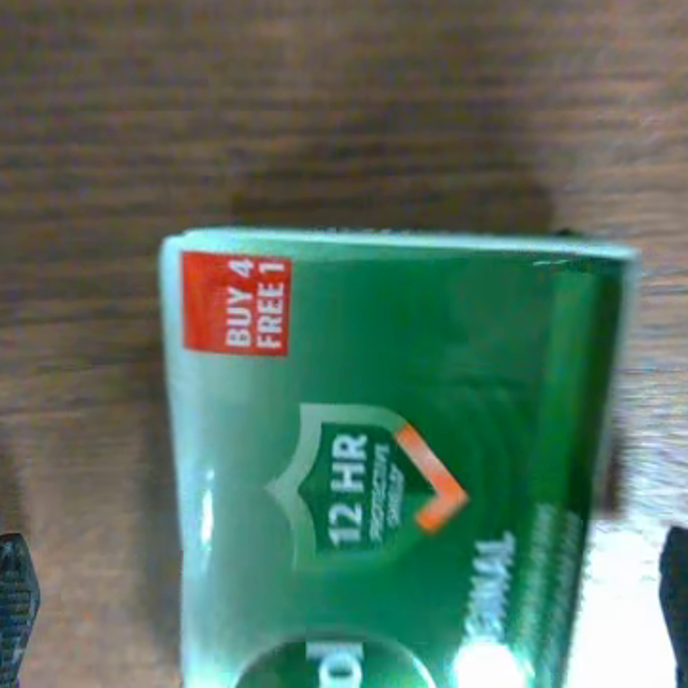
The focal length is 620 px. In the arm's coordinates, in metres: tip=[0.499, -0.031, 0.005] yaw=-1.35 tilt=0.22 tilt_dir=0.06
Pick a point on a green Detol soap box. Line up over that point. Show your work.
Green Detol soap box: pixel (394, 360)
Where the gripper would land: (329, 569)
Gap right in the picture ≈ 0.006 m
Gap up in the picture ≈ 0.037 m
Picture right, in the arm's axes = (cos(yaw), sin(yaw)) = (cos(-1.35), sin(-1.35)) = (0.219, -0.976)
Picture up, in the arm's axes = (-sin(yaw), cos(yaw)) = (0.976, 0.219)
Move = gap right × picture right + gap up × picture up = 0.006 × (0.219, -0.976) + 0.037 × (0.976, 0.219) = (0.037, 0.002) m
New position = tip + move = (0.499, -0.031) + (0.037, 0.002) = (0.536, -0.029) m
Distance to move = √(0.037² + 0.002²) = 0.037 m
Lined up to begin with (within 0.02 m)? 0.037 ≥ 0.02, so no
